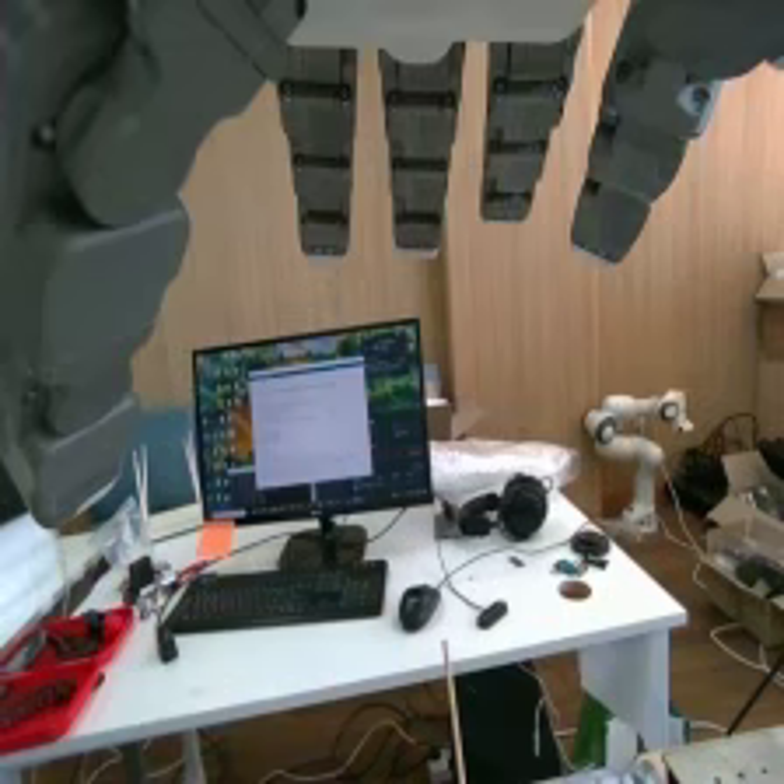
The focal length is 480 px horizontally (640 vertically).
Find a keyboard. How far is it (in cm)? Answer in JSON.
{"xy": [215, 603], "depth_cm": 97.3}
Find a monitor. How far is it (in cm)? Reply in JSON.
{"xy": [323, 425], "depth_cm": 110.1}
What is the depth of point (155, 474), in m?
2.40
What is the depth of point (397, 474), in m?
1.09
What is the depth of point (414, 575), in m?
1.00
